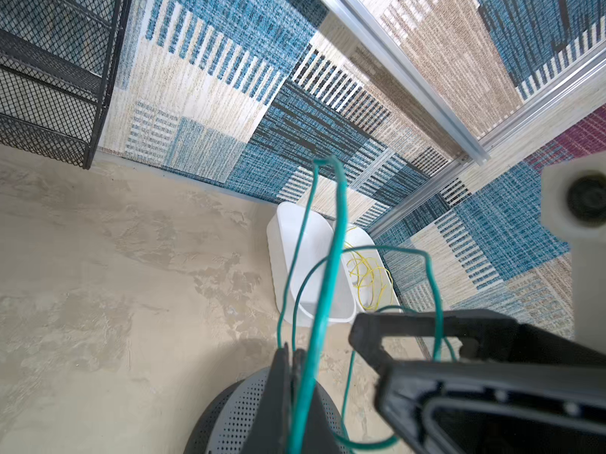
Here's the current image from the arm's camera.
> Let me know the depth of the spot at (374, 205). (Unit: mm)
About 824 mm.
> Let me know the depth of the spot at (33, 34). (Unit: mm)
About 293 mm.
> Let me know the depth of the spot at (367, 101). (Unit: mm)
About 521 mm.
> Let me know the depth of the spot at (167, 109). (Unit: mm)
About 419 mm.
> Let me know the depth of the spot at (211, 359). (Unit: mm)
About 352 mm.
